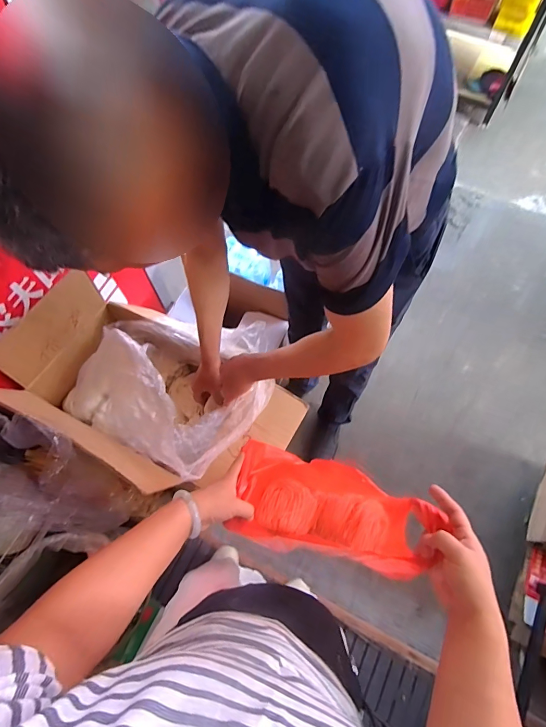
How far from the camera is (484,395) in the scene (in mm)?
1483

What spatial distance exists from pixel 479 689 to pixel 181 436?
2.156ft

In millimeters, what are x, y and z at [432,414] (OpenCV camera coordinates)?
(628, 210, 1492)

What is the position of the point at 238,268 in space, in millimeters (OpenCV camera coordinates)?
(-120, -321, 1347)

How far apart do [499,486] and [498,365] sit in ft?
1.658

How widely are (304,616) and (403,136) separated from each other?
0.616m

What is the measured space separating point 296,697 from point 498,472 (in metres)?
1.316

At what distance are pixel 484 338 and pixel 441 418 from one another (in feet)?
1.380

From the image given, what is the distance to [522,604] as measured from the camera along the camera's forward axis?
44.46 inches

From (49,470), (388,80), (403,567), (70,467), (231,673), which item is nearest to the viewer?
(231,673)

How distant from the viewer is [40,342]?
3.005 ft

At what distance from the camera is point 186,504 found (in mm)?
466

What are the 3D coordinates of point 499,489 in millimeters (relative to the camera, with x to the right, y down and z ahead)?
(789, 447, 1306)

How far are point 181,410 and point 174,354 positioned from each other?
0.550 ft

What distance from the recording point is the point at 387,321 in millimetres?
549

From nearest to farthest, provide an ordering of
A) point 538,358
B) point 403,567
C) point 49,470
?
point 403,567, point 49,470, point 538,358

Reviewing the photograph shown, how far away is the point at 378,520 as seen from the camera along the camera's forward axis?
74.9 cm

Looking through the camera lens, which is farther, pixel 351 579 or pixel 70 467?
pixel 351 579

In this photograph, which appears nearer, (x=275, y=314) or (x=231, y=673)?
(x=231, y=673)

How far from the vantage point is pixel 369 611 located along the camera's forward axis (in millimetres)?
1214

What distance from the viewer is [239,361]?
2.529ft

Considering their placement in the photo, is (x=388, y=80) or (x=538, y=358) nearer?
(x=388, y=80)

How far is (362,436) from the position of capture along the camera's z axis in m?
1.472
